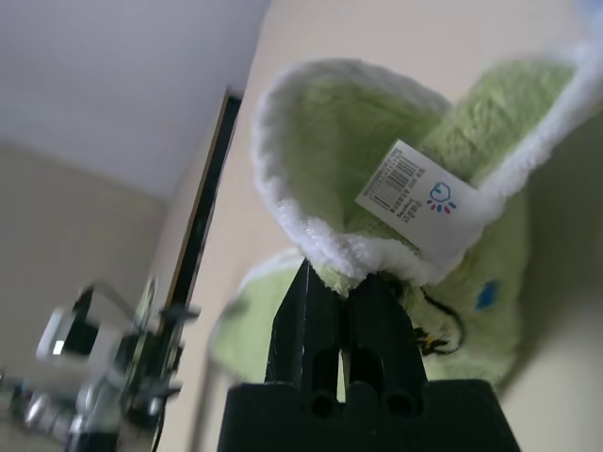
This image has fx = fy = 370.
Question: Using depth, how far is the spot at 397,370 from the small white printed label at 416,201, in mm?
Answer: About 61 millimeters.

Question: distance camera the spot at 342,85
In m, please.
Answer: 0.125 meters, roughly.

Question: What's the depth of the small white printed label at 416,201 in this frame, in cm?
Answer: Estimated at 11.9 centimeters.

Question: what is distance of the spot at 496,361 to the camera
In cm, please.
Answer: Looks like 14.4 centimeters.

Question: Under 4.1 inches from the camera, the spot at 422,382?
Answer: yes

